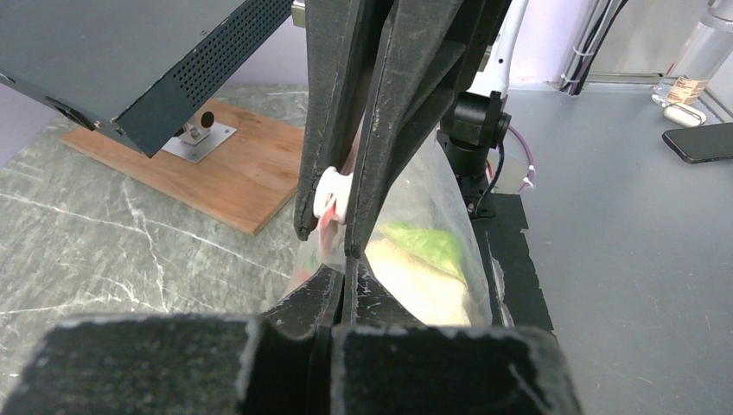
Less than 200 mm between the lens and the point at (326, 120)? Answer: yep
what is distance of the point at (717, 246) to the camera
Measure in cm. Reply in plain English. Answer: In camera coordinates, the point at (717, 246) has a depth of 48.8 cm.
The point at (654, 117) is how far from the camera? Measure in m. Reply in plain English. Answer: From the lens, the point at (654, 117) is about 0.687 m away.
